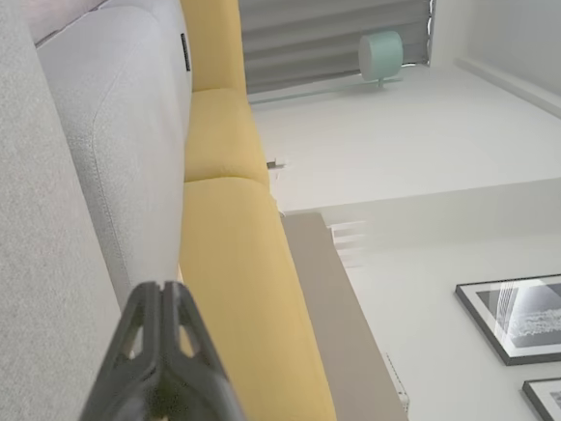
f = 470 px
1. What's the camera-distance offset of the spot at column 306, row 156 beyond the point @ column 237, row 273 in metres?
1.46 m.
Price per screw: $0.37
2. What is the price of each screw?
Each screw costs $0.37.
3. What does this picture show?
It is a sideways view of a room with grey and yellow upholstered seating, pale walls, framed pictures and a dark gripper in the foreground.
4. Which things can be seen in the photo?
Gripper, grey and yellow upholstery, framed pictures, teal round object, grey blind or curtain
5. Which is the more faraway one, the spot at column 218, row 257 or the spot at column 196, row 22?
The spot at column 196, row 22.
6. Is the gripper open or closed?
The gripper looks closed.
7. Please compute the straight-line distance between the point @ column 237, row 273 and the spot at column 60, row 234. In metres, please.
0.97 m.
